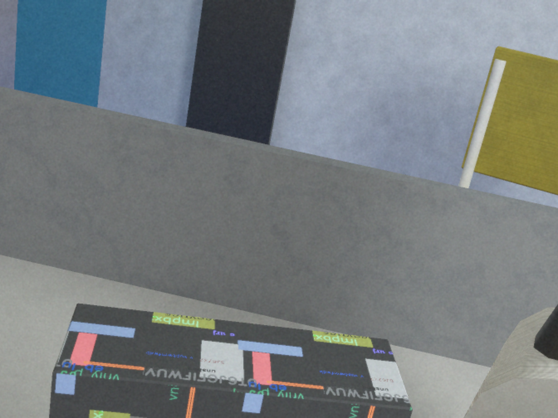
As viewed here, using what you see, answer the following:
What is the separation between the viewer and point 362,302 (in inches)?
29.98

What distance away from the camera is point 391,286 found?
0.751m

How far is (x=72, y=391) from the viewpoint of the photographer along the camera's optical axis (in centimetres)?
30.9

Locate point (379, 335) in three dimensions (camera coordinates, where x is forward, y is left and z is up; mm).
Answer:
(773, -103, -130)

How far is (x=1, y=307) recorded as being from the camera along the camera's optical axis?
28.08 inches

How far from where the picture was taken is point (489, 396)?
17.97 inches

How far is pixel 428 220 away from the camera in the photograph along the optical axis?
2.361 feet

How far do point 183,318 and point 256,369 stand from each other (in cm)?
4.8

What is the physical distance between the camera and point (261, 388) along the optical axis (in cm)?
31.8

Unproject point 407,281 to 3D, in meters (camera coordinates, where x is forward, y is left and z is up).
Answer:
(0.746, -0.127, -0.072)

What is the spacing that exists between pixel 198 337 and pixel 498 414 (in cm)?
21.4

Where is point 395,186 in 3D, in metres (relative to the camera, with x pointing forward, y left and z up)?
(0.712, -0.110, 0.022)

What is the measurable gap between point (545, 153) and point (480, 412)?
157.9 cm

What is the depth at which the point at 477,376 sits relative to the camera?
0.749m

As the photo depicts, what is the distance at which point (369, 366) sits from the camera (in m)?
0.347

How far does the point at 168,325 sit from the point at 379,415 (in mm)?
104
